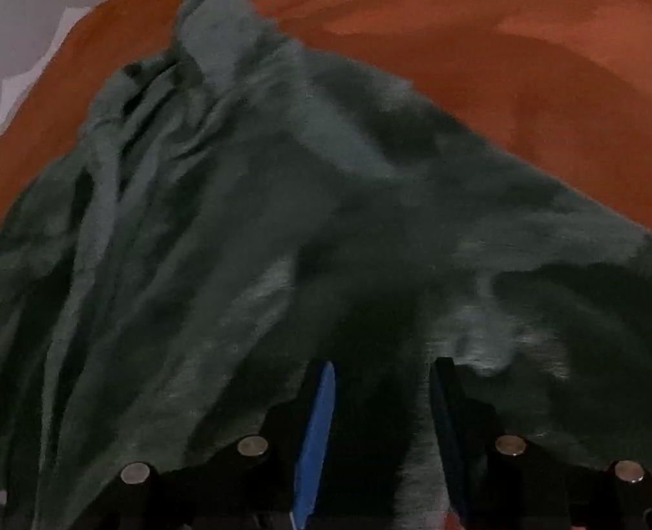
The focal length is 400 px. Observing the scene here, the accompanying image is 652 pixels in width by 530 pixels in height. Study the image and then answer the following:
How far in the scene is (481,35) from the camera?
0.844ft

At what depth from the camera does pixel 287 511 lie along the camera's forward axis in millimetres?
66

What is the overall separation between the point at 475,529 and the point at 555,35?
318mm

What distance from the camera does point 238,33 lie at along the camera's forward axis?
29.5 centimetres

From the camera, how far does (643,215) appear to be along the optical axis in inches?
6.86

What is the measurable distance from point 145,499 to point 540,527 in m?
0.075

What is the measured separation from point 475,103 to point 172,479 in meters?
0.263

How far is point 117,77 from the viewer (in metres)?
0.327

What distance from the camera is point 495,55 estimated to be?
9.78 inches

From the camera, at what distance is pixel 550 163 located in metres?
0.207

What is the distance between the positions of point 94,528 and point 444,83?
29.5 centimetres

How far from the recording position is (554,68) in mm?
230

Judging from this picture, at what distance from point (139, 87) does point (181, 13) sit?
0.280 feet

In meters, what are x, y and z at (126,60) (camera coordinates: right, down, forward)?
(-0.273, -0.265, 0.427)

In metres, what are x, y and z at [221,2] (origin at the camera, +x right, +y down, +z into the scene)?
(-0.102, -0.233, 0.291)

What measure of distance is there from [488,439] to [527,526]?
2.7 cm

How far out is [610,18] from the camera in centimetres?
22.0

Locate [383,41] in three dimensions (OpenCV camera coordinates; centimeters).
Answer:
(4.2, -18.6, 29.0)
